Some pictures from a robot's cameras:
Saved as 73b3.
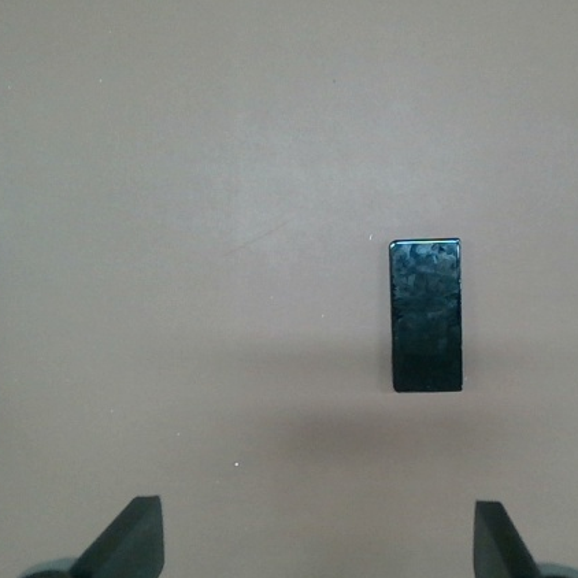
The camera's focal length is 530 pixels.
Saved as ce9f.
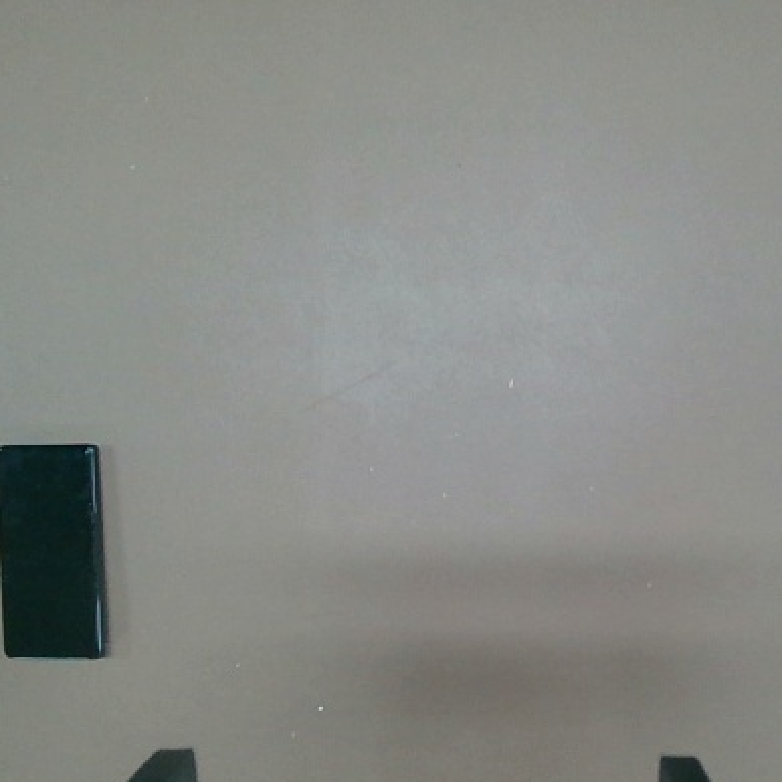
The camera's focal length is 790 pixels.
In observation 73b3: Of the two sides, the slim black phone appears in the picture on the right.
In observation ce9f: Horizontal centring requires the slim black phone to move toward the right.
